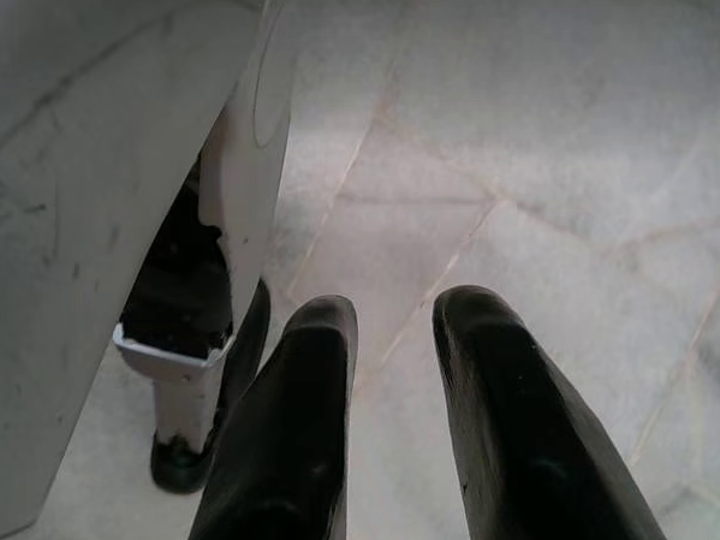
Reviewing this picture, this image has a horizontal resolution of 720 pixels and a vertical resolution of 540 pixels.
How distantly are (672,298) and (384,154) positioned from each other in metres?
0.351

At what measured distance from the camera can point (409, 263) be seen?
522 millimetres

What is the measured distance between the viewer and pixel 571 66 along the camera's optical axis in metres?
0.519

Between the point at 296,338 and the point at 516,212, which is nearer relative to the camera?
the point at 296,338

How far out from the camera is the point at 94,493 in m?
0.499

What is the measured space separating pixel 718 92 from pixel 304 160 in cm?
45.5

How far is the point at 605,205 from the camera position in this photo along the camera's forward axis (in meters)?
0.522

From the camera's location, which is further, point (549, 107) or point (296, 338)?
point (549, 107)

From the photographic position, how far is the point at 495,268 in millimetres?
522

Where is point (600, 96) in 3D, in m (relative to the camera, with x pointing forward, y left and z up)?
(0.520, -0.260, 0.187)

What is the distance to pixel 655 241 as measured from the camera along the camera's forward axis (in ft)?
1.718

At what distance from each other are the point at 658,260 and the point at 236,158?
0.514 meters

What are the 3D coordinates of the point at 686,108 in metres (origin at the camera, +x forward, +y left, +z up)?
(0.522, -0.355, 0.175)

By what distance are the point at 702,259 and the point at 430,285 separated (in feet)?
0.986

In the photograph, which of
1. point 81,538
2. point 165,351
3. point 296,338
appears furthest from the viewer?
point 81,538

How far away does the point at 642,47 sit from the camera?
52.0cm

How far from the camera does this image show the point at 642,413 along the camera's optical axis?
519 mm

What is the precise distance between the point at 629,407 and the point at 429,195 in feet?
1.026

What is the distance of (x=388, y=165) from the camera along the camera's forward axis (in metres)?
0.519

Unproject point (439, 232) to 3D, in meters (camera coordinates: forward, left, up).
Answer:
(0.523, -0.085, 0.040)

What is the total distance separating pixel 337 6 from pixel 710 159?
435 mm

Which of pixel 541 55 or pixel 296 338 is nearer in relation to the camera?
pixel 296 338

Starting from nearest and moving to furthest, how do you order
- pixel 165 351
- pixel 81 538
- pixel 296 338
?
pixel 296 338 < pixel 165 351 < pixel 81 538
